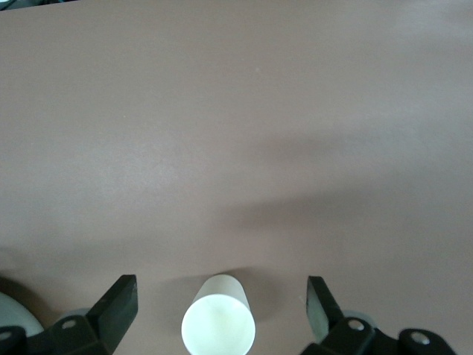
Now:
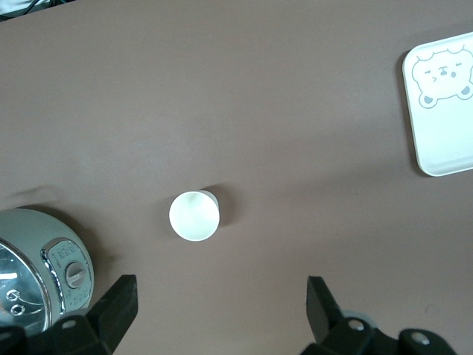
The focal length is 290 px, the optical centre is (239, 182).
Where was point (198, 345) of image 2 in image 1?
out of view
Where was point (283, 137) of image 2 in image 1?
[341, 212]
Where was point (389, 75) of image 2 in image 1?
out of view
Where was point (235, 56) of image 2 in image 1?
[289, 98]
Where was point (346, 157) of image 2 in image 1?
[421, 246]
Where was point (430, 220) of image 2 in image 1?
out of view
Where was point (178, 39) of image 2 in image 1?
[213, 67]
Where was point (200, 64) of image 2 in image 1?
[239, 103]
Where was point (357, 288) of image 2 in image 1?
out of view
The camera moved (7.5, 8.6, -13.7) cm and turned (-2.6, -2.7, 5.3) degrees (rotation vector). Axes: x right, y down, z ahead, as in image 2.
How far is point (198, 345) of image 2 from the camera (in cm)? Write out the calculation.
Same point in image 1: out of view, so can't triangulate
Depth by eye ≈ 55.3 cm
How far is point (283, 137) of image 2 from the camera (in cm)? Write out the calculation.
Same point in image 1: (341, 212)
Lens distortion: small
With the camera's turn undone = (341, 212) rotated by (2.6, 2.7, -5.3) degrees = (358, 189)
Shift in x = 358 - 283 = 75 px
Pixels from centre = 358 - 239 = 119 px
Depth = (focal length × move right - pixels from centre × move ahead) / shift = (290 × 7.5 - 119 × (-13.7)) / 75 = (2175 - (-1630.3)) / 75 = 3805.3 / 75 = 50.7 cm
